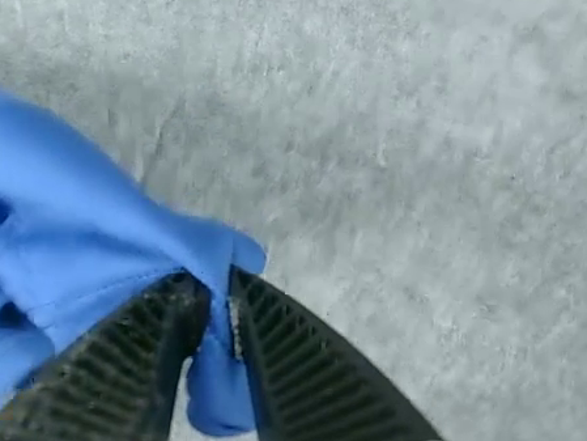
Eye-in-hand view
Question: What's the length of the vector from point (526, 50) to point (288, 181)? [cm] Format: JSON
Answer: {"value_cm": 12.0}

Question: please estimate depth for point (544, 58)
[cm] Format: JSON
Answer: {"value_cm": 27.1}

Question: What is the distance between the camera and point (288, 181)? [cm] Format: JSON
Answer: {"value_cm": 26.4}

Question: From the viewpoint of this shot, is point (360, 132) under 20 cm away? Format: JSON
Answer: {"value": false}

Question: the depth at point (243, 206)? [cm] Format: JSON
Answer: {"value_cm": 26.3}

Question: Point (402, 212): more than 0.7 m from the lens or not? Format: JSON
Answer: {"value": false}

